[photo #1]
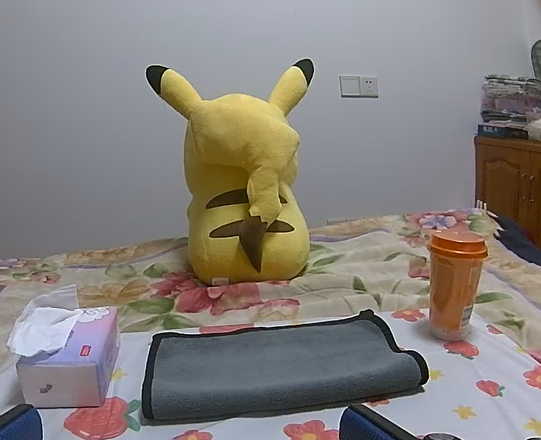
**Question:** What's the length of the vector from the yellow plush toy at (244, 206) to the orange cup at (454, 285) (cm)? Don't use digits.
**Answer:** Forty-two centimetres

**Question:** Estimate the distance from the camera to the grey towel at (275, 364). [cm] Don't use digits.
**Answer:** Fifty-one centimetres

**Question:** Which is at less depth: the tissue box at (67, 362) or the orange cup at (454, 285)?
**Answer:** The tissue box

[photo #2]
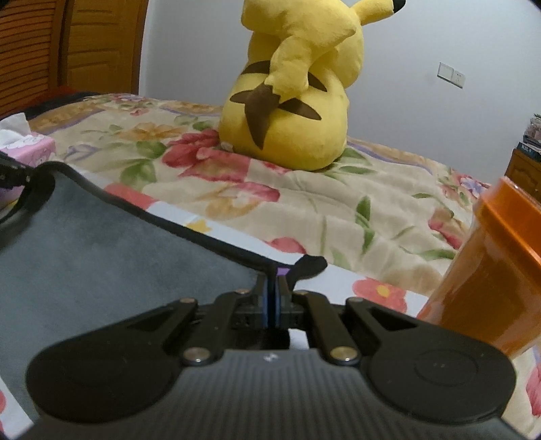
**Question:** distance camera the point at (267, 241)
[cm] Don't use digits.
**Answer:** Twenty-six centimetres

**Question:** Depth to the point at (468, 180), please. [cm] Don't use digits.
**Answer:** Fifty-seven centimetres

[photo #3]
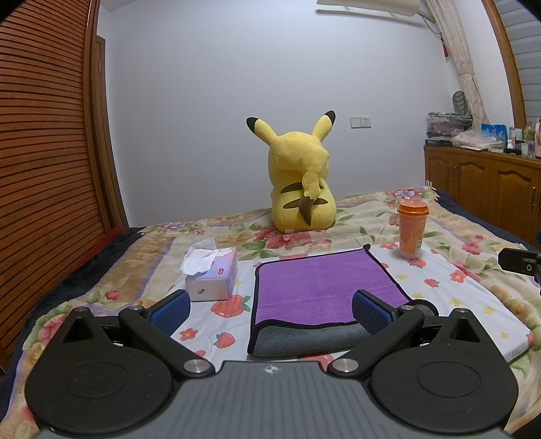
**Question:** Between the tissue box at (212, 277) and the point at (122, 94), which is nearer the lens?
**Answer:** The tissue box at (212, 277)

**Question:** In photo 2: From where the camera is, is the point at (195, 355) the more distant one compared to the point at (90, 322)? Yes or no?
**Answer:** No

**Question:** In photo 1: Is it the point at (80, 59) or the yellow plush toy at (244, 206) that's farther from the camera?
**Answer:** The point at (80, 59)

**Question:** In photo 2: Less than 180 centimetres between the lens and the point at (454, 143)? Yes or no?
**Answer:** Yes

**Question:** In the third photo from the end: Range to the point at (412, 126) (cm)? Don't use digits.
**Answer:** Two hundred centimetres

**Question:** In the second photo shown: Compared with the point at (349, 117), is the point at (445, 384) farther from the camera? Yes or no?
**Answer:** No

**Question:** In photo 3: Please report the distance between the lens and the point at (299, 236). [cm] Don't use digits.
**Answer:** Eighty-four centimetres

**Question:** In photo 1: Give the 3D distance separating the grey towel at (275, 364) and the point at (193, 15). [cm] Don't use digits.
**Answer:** One hundred sixty centimetres

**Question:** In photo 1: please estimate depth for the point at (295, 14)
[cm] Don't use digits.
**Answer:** One hundred eighty-one centimetres

